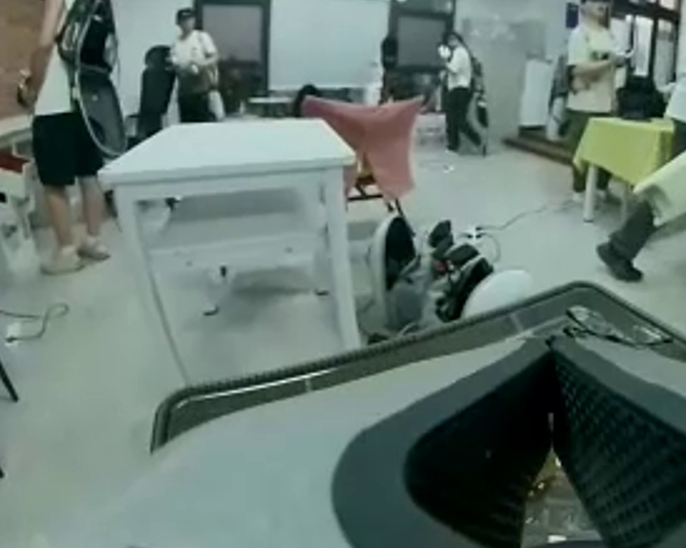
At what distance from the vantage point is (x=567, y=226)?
2.184m

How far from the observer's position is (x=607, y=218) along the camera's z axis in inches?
86.58

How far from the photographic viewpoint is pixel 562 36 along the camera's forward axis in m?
4.316

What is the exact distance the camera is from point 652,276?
1517 mm

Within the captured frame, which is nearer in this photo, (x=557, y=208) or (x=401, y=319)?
(x=401, y=319)

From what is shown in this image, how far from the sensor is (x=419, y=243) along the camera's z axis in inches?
55.91

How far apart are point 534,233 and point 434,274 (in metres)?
1.278

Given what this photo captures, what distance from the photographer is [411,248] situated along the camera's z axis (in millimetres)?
1621

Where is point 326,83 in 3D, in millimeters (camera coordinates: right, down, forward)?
(-362, -2388, 4774)

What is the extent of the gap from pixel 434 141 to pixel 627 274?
3836mm

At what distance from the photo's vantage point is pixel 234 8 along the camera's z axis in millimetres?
4261

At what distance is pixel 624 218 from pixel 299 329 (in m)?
2.203

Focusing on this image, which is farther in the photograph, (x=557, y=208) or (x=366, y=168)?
(x=557, y=208)

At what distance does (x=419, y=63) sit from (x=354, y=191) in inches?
138.24

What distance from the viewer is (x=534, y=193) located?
282.1 centimetres

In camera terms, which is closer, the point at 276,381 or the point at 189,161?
the point at 276,381

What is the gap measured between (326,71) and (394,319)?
4207 mm

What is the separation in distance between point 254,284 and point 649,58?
704.7 centimetres

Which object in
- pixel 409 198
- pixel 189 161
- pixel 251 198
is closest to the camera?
pixel 189 161

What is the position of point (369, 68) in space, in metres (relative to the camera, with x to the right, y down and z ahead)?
(0.167, -2.637, 4.675)

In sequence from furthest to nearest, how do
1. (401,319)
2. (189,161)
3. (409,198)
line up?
1. (409,198)
2. (401,319)
3. (189,161)

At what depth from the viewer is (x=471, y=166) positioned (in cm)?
373.6

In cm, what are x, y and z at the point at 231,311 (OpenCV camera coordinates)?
(-49.3, 17.2, 188.3)
